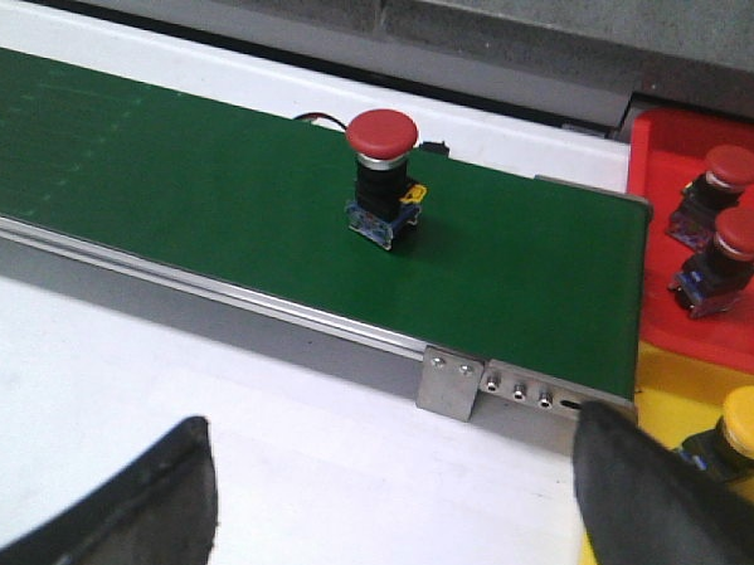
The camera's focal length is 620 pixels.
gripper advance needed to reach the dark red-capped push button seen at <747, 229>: 0.27 meters
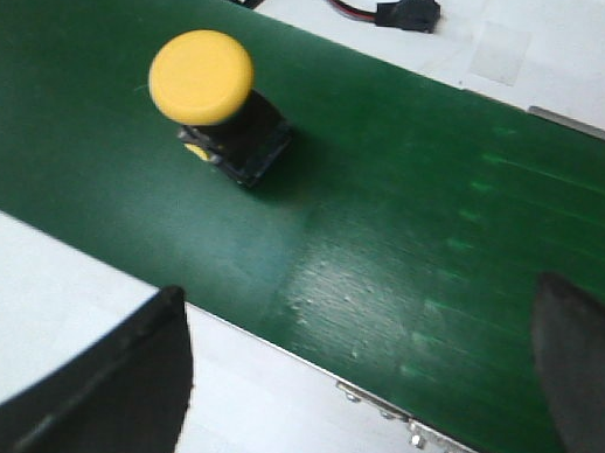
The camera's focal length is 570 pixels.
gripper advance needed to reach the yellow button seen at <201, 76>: 0.10 meters
